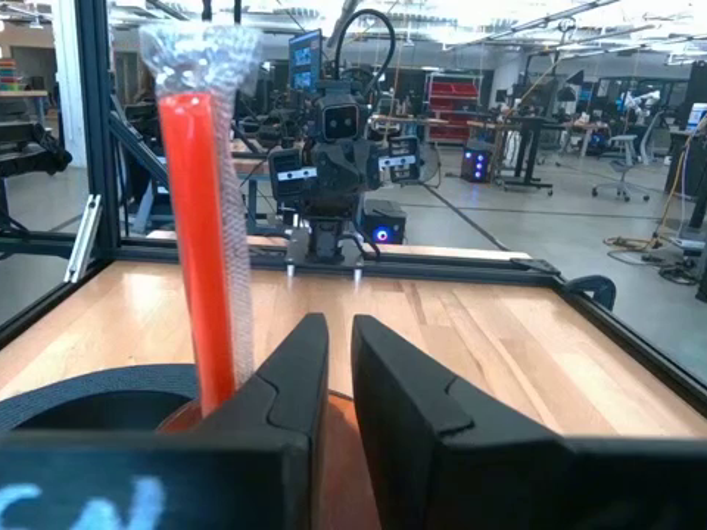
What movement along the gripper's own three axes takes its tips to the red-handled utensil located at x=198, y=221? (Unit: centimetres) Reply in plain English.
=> Travel 2.7 centimetres to the left, 3.2 centimetres up and 1.3 centimetres back.
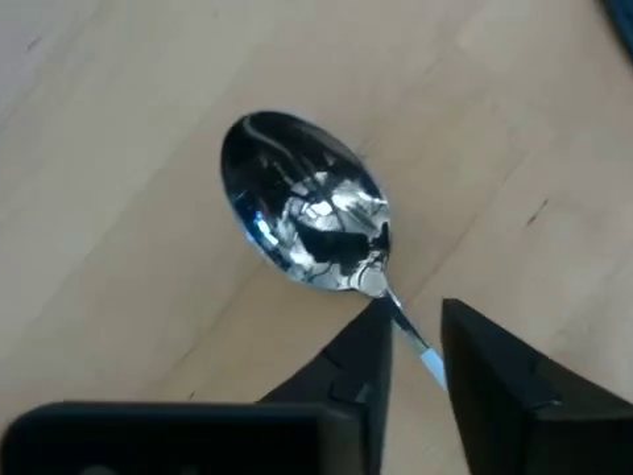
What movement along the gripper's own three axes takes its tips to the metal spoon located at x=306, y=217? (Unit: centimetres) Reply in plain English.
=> Travel 2.4 centimetres to the left, 2.5 centimetres up and 0.5 centimetres forward.
